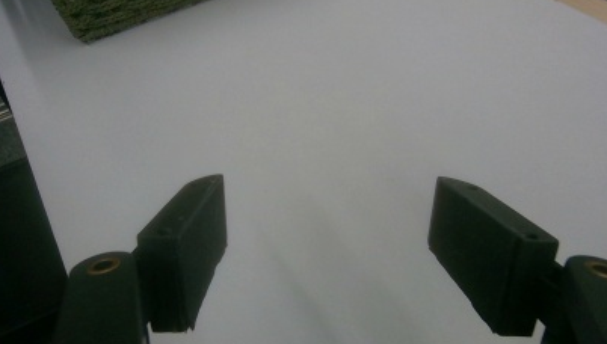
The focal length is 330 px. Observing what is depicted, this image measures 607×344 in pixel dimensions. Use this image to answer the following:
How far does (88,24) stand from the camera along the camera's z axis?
285 mm

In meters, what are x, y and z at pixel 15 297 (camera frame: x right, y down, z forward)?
(-0.205, 0.090, 0.230)

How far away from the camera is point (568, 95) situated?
275mm

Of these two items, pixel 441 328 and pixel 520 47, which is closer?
pixel 441 328

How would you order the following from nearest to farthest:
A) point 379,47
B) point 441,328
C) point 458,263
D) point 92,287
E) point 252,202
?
point 92,287 < point 458,263 < point 441,328 < point 252,202 < point 379,47

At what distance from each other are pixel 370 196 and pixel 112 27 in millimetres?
278

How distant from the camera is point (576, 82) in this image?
0.28 m

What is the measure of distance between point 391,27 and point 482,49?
8.5cm

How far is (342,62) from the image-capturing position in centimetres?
28.9

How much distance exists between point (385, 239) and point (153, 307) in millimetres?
156

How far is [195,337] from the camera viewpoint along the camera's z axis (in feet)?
0.55

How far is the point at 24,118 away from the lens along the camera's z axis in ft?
0.81

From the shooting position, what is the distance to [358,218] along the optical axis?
20.9cm

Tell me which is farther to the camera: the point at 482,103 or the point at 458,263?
the point at 482,103

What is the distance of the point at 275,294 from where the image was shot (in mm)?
181

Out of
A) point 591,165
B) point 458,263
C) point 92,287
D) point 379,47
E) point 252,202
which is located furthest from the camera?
point 379,47

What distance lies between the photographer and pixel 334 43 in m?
0.30

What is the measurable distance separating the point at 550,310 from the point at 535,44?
334 millimetres

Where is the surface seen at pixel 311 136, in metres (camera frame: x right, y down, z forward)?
(0.006, -0.026, 0.243)

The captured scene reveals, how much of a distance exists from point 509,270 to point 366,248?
0.430 feet

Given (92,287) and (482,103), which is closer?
(92,287)

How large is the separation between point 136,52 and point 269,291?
0.24 meters

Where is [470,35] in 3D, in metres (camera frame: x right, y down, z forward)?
(0.161, -0.132, 0.317)
